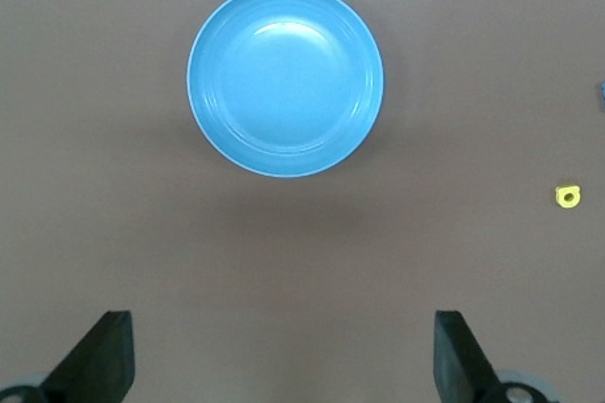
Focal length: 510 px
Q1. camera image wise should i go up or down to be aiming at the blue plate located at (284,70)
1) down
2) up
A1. 2

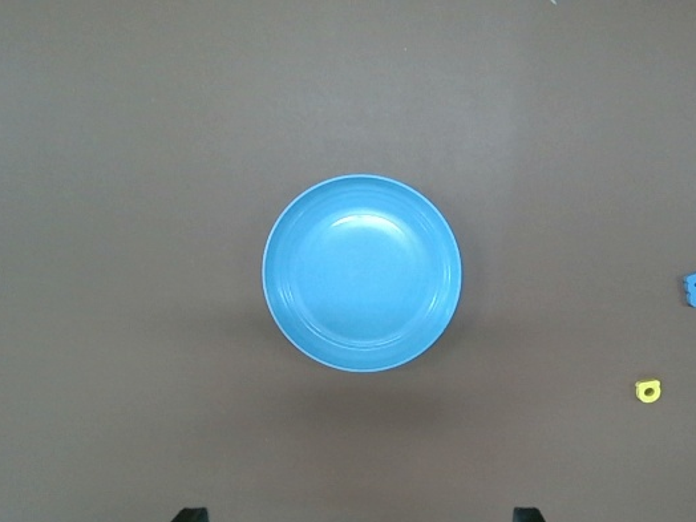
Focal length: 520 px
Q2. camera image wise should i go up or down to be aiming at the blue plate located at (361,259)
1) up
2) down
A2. 1

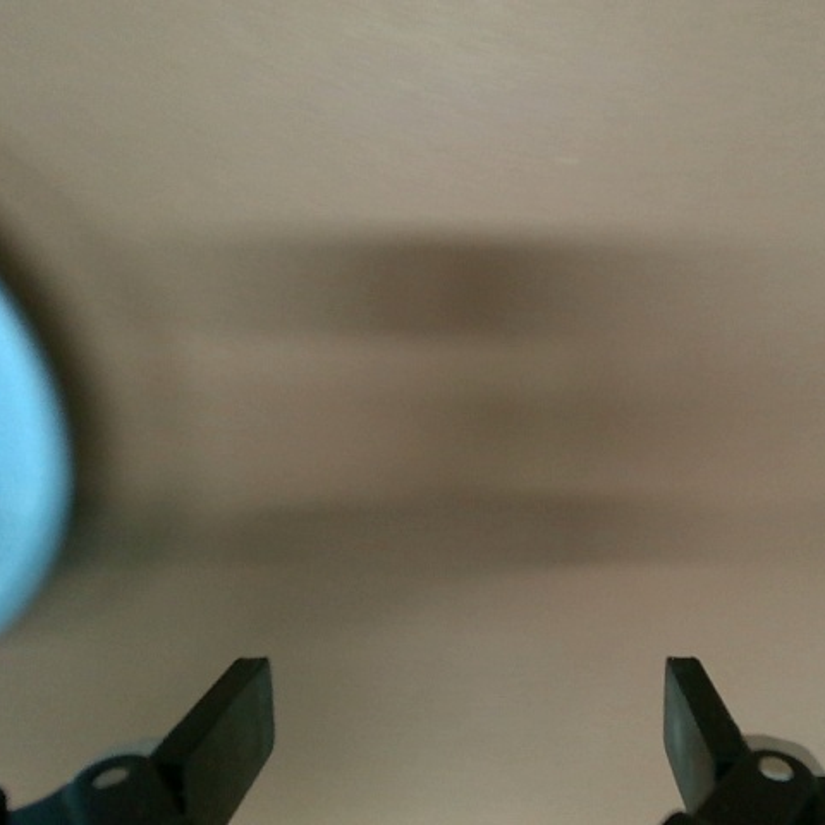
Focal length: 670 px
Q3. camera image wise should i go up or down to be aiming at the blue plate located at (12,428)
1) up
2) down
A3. 1

